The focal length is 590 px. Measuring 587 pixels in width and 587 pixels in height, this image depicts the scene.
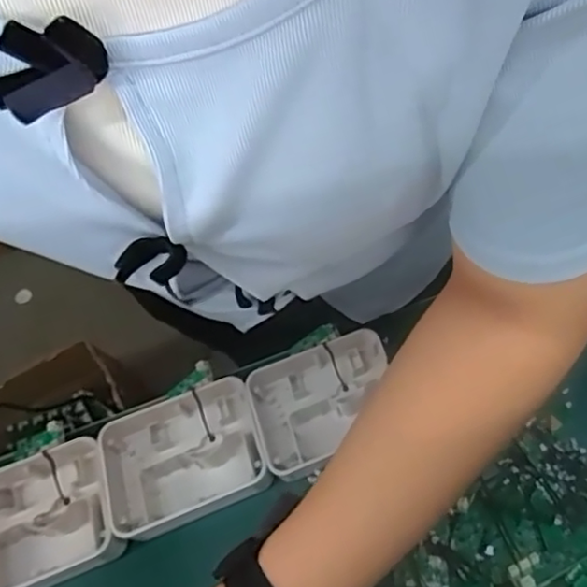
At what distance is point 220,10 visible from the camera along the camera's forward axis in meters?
0.191

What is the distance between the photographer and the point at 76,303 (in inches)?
60.37

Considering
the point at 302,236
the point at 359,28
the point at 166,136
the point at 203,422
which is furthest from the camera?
the point at 203,422

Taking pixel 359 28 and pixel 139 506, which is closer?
pixel 359 28

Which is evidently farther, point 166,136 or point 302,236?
point 302,236

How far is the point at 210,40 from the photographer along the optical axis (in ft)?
0.656

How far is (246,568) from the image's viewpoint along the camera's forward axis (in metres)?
0.338

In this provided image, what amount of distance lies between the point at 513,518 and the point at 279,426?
22.2cm

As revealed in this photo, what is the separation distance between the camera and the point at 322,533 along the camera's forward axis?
13.45 inches

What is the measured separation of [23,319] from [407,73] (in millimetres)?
1442

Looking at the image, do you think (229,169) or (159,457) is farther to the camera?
(159,457)

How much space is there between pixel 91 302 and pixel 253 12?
1.428 meters

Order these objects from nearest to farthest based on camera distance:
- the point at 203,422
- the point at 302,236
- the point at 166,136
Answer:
the point at 166,136 → the point at 302,236 → the point at 203,422

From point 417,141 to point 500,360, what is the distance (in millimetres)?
135

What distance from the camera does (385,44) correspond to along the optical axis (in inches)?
7.26

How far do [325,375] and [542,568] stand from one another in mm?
251

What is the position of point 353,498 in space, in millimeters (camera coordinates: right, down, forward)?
(39, 114, 341)

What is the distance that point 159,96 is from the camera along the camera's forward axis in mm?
220

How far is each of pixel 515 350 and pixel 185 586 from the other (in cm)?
38.7

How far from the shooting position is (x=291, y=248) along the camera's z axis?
0.284 m

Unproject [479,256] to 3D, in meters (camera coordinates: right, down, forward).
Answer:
(0.092, -0.019, 0.272)

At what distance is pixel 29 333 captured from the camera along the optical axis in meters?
1.484

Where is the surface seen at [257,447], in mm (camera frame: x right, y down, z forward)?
(-22, 128, 528)
